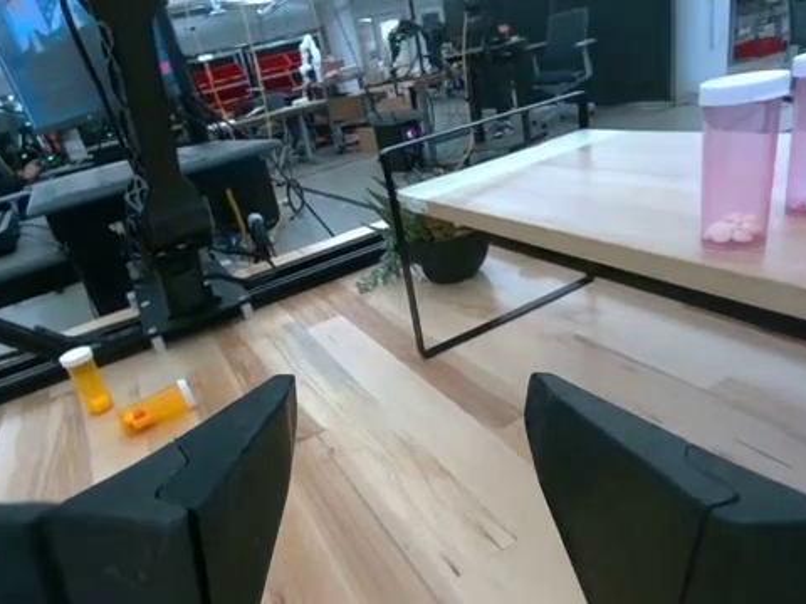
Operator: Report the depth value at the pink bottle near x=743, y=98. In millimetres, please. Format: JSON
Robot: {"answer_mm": 189}
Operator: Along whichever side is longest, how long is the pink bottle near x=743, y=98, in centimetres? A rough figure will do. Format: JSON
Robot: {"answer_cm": 6}
